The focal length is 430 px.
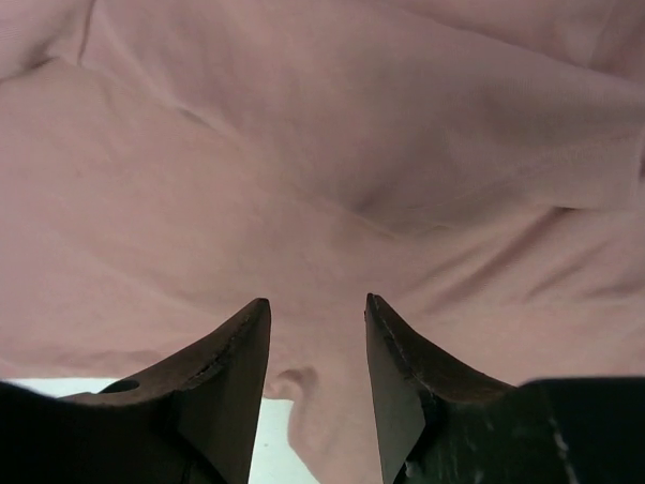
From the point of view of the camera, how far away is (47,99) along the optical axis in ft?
0.60

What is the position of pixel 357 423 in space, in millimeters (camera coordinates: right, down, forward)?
(20, 102, 234)

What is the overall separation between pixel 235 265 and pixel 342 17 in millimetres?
117

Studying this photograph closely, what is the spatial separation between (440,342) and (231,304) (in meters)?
0.10

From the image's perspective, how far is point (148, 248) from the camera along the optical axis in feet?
0.69

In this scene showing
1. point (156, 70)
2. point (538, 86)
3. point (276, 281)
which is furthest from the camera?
point (276, 281)

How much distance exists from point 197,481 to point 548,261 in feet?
0.52

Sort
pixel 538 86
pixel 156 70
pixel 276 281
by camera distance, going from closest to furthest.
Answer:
pixel 538 86, pixel 156 70, pixel 276 281

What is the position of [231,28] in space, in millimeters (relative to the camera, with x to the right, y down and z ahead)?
(-32, -76, 151)

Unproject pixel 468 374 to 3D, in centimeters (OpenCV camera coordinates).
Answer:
(2.9, 2.6, 8.1)

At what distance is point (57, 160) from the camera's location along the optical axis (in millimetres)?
197

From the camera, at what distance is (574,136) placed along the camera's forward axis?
0.491 feet

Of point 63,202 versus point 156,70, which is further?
point 63,202

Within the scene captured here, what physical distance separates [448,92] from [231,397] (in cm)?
12.4

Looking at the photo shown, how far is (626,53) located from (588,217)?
59 mm

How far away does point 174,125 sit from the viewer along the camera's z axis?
17.8 centimetres

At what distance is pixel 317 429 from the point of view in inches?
9.64

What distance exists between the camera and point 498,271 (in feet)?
0.59

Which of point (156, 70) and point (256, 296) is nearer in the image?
point (156, 70)

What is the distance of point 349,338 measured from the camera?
0.21 m

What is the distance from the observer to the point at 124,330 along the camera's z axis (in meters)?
0.24

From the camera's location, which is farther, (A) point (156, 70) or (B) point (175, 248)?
(B) point (175, 248)

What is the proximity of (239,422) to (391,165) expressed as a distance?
0.11 m
